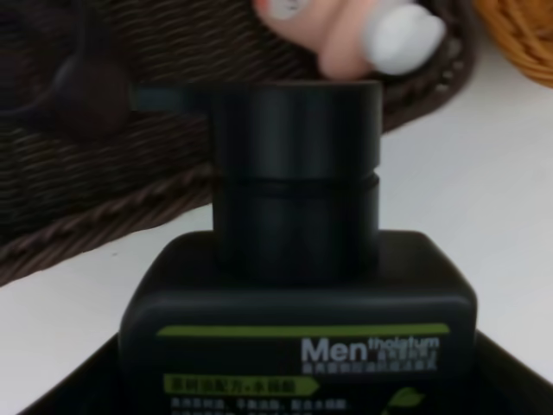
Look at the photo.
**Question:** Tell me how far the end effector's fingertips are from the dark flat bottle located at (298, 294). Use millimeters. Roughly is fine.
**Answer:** 34 mm in a straight line.

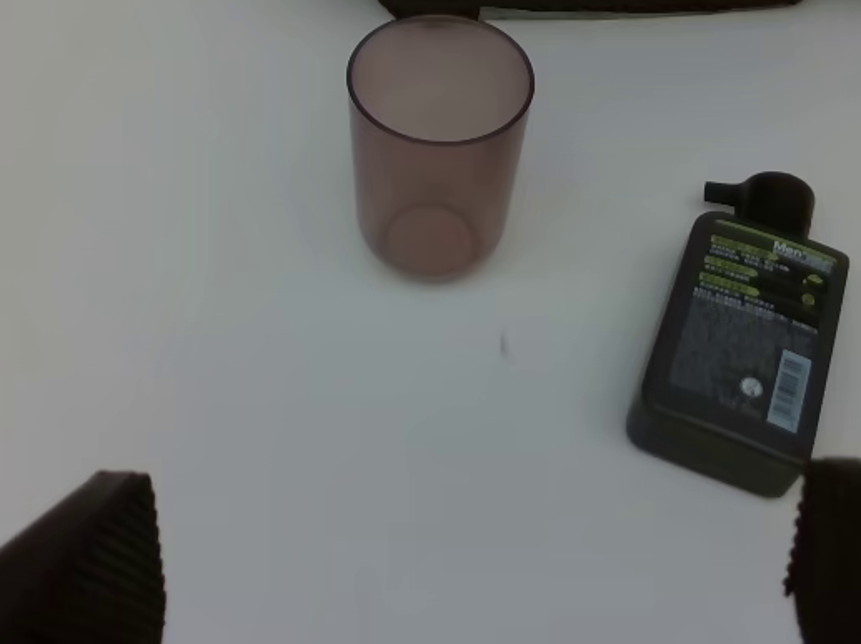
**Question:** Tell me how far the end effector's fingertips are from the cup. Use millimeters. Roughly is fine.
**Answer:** 240 mm in a straight line.

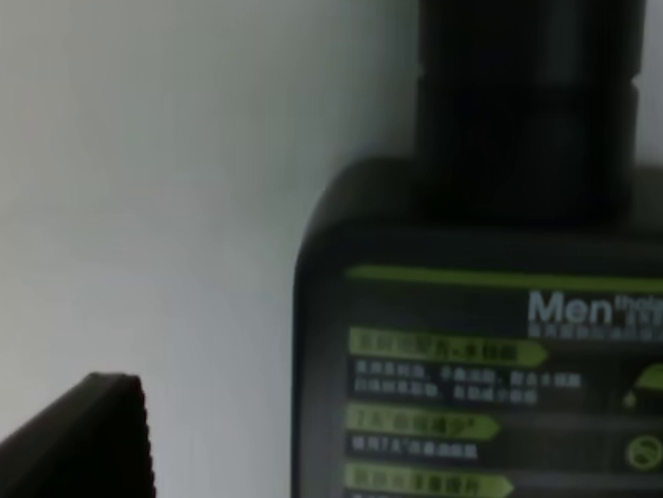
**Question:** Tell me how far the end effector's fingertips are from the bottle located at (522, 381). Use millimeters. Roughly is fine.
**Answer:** 14 mm in a straight line.

